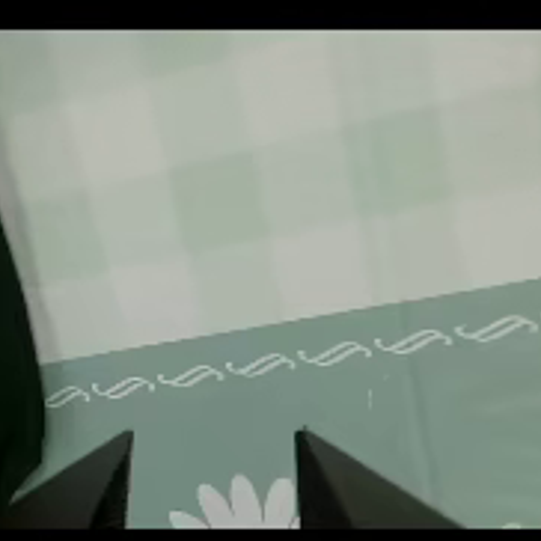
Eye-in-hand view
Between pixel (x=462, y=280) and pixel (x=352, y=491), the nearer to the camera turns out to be pixel (x=352, y=491).
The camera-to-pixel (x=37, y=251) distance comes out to 33 centimetres.
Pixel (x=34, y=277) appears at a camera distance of 34 centimetres.
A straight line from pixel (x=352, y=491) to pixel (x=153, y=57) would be 23 centimetres long.
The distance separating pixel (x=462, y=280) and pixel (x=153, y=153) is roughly 15 centimetres.
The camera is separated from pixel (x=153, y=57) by 31 centimetres.
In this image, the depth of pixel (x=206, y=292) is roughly 33 centimetres.
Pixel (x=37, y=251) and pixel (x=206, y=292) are 9 centimetres apart.
